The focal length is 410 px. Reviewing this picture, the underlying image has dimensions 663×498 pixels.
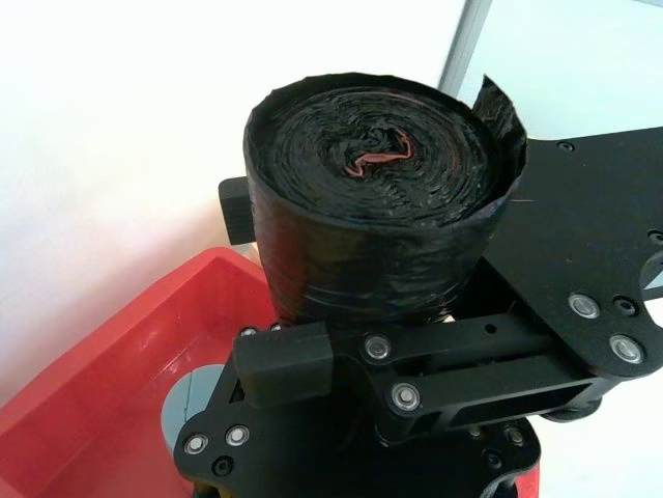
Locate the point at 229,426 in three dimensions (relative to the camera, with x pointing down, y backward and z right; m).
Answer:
(0.042, -0.096, -0.024)

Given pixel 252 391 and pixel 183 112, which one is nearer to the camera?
pixel 252 391

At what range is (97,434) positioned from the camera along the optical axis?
0.247 m

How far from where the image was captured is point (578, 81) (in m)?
0.567

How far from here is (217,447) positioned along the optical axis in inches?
3.64

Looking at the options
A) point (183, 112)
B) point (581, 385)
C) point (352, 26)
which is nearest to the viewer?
point (581, 385)

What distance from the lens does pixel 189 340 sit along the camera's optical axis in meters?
0.299

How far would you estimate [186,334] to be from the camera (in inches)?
11.57

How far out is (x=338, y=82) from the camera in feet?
0.262

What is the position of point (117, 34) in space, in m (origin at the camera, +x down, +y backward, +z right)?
(-0.103, -0.193, -0.102)

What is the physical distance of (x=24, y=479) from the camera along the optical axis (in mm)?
208

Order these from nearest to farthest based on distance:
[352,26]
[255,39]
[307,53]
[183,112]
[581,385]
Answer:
[581,385], [183,112], [255,39], [307,53], [352,26]

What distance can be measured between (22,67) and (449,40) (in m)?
0.549

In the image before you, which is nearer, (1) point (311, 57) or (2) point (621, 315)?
(2) point (621, 315)

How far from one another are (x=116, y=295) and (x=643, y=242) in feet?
0.922

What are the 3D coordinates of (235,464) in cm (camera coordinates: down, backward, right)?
(4.8, -9.0, -2.1)

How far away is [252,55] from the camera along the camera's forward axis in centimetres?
28.4

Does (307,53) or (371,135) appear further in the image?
(307,53)

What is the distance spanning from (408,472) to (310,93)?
0.270ft

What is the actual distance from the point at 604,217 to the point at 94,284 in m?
0.262

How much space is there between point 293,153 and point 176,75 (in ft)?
0.663

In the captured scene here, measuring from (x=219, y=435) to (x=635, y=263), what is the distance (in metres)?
0.093

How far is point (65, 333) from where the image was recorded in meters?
0.246
